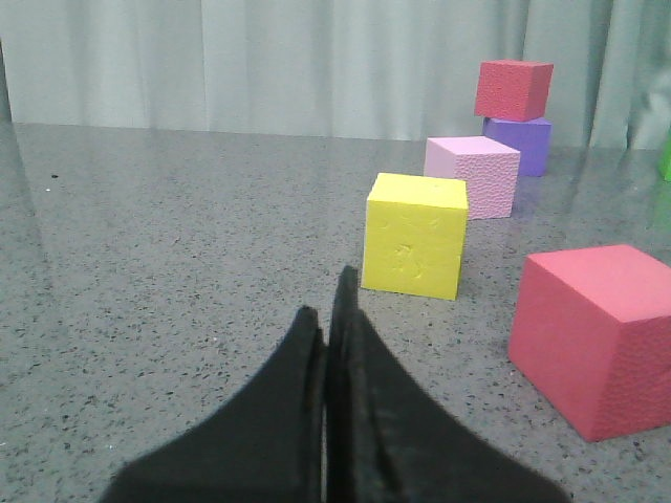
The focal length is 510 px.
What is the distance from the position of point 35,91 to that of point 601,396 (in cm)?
81.5

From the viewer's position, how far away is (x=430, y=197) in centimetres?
31.5

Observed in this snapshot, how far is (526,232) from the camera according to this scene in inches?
17.04

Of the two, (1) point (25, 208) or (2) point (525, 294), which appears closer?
(2) point (525, 294)

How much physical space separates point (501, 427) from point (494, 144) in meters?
0.301

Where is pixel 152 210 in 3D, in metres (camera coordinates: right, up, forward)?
(-0.161, 0.016, 0.453)

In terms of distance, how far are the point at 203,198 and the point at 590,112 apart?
21.75 inches

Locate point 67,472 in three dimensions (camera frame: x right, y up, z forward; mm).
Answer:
(-101, -92, 195)

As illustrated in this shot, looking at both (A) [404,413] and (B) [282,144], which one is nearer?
(A) [404,413]

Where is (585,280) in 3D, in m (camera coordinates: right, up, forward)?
(0.108, -0.023, 0.226)

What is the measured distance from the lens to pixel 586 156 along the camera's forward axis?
0.686 metres

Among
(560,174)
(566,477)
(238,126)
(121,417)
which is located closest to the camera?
(566,477)

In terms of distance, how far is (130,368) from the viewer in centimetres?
25.2

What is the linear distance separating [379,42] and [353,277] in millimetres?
631

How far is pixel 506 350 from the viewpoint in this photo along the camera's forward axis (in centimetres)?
27.5

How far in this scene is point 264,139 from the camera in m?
0.723

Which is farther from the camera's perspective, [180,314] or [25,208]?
[25,208]

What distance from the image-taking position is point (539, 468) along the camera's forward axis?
0.203 m

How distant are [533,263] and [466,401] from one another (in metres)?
0.072

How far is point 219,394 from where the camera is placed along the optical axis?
0.236 meters

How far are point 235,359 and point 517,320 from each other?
143 mm

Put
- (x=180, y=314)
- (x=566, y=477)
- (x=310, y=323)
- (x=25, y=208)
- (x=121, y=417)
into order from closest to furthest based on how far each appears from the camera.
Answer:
(x=310, y=323) < (x=566, y=477) < (x=121, y=417) < (x=180, y=314) < (x=25, y=208)

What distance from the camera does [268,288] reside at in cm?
32.9
